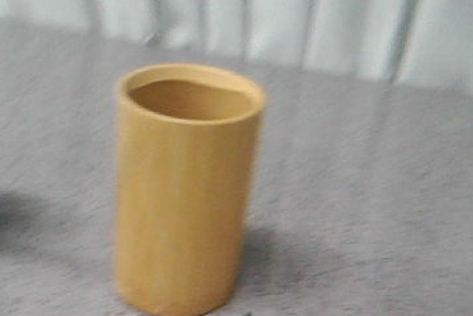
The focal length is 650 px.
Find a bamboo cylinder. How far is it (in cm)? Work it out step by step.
Location: (187, 244)
Opposite edges: (115, 189), (248, 192)
Size in the image = √((248 - 115)² + (192 - 189)²) = 133 px
Actual size ≈ 7.5 cm
Distance from the camera = focal length × actual size / size in the image = 650 × 7.5 / 133 = 36.7 cm
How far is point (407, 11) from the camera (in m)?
0.71
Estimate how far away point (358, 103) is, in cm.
69.3
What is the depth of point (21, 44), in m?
0.75
